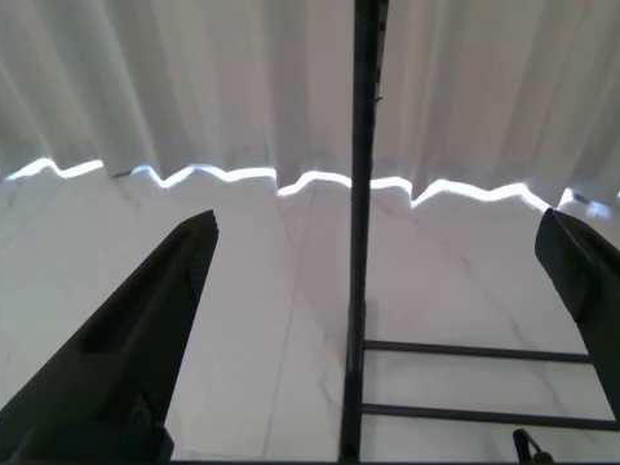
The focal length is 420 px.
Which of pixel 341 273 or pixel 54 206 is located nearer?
pixel 341 273

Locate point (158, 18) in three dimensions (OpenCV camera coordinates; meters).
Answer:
(-0.382, -0.546, 1.090)

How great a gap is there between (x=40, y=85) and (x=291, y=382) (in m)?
1.084

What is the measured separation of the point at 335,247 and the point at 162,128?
641 millimetres

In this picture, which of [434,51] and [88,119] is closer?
[434,51]

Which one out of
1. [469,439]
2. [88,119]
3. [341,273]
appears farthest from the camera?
[88,119]

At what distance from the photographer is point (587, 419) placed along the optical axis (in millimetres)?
761

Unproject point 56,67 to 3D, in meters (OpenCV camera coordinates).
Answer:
(-0.682, -0.447, 1.180)

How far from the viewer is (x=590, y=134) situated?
1078mm

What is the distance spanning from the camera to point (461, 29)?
3.262 feet

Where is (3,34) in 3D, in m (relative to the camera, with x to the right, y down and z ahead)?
(-0.786, -0.512, 1.134)

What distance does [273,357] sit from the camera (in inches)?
35.63

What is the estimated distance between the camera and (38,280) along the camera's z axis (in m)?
1.089

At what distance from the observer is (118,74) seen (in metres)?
1.178

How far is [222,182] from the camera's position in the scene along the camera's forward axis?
137.2 centimetres

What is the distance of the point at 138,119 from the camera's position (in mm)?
1257

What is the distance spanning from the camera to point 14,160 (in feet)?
4.607

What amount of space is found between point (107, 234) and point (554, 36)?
1285 millimetres

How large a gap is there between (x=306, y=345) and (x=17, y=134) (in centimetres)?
113.2

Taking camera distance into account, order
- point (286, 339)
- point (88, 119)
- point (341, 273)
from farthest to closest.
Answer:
point (88, 119)
point (341, 273)
point (286, 339)

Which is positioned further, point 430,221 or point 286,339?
point 430,221

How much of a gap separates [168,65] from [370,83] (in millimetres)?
932

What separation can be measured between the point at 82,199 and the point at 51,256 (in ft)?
0.794
